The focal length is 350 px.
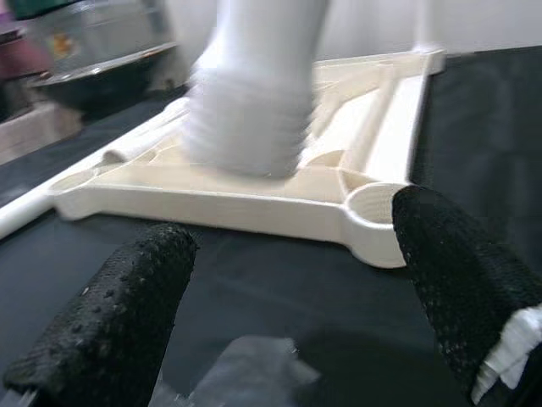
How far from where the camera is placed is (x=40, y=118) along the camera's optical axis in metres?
1.069

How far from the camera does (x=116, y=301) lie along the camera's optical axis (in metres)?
0.063

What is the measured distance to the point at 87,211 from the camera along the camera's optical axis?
0.379m

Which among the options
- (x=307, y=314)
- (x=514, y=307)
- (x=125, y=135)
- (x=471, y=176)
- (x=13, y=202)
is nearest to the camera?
(x=514, y=307)

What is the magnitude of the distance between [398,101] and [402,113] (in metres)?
0.058

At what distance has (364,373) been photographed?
171 mm

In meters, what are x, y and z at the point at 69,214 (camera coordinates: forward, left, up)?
(0.378, 0.226, -0.014)

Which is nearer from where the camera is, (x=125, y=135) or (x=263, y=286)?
(x=263, y=286)

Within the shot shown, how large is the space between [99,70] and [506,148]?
0.899 metres

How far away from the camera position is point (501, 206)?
0.849 ft

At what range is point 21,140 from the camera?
1.034 meters

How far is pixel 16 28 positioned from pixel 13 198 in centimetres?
85.3

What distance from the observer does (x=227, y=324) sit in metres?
0.216

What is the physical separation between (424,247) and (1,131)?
124.9 centimetres

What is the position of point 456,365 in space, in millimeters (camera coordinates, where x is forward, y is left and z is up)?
(71, -38, -34)

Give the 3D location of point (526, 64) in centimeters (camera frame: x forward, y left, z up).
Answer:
(54.5, -40.0, 22.0)

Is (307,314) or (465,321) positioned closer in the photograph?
(465,321)

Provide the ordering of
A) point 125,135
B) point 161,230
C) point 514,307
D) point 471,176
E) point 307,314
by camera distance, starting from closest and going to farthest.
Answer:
point 514,307, point 161,230, point 307,314, point 471,176, point 125,135

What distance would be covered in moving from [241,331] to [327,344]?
0.053 meters

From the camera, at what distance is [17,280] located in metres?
0.301

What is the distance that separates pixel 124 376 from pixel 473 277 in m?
0.067

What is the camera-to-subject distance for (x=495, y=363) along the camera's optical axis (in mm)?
60

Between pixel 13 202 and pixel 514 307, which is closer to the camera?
pixel 514 307
